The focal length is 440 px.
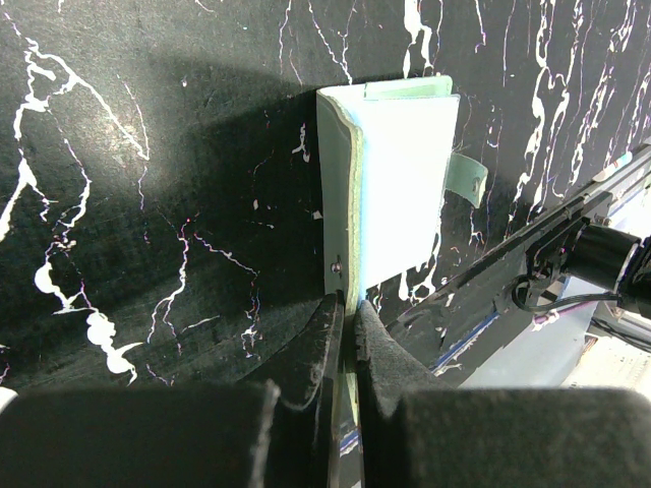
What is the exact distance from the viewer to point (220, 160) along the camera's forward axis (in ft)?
0.53

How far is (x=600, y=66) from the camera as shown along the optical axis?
0.36 meters

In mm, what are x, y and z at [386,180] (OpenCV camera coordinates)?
(28, -29, 199)

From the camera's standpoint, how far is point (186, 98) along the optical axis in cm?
14.5

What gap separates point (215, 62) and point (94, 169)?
5.1 cm

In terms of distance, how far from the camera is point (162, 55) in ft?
0.45

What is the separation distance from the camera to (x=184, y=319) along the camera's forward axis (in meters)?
0.17

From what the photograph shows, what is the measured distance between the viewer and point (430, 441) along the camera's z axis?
0.03m

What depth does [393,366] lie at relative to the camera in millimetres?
84

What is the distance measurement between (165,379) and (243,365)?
1.47 inches

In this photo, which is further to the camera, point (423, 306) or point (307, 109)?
point (423, 306)

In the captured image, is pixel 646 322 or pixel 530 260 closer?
pixel 530 260

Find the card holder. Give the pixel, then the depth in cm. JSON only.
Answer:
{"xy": [404, 173], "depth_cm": 20.5}

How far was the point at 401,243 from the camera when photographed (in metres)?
0.23

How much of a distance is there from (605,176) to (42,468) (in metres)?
0.58

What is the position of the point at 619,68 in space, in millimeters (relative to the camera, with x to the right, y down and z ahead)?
(279, -166, 396)

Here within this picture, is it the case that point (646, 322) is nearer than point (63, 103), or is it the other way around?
point (63, 103)

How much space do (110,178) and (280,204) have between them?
67 mm
